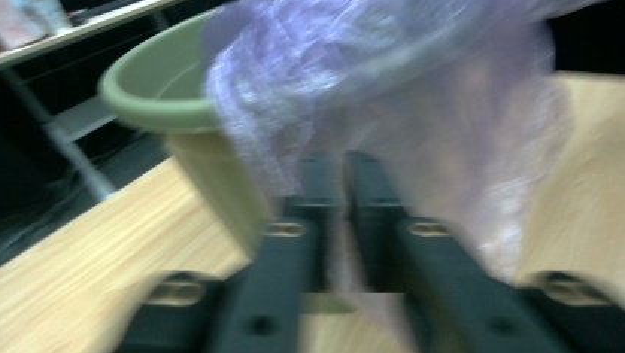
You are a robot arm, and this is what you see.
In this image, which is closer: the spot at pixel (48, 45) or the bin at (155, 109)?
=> bin at (155, 109)
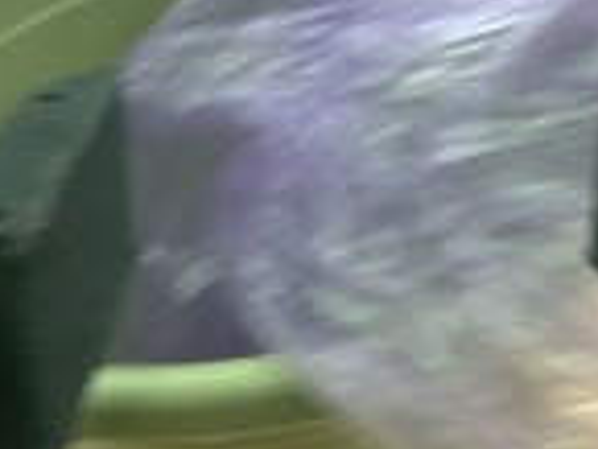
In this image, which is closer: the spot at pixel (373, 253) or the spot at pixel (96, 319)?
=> spot at pixel (96, 319)
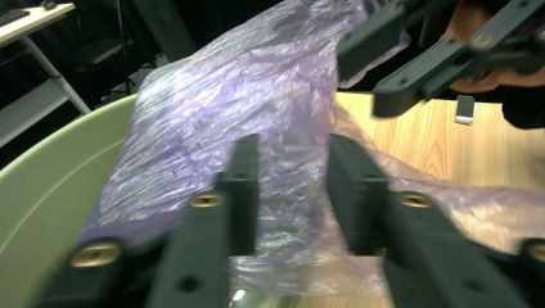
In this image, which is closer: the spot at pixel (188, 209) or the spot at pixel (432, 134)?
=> spot at pixel (188, 209)
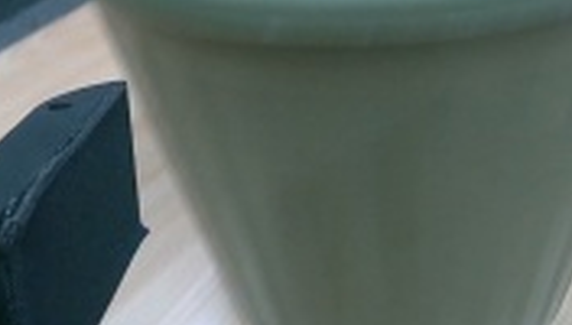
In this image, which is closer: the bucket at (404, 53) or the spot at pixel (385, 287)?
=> bucket at (404, 53)
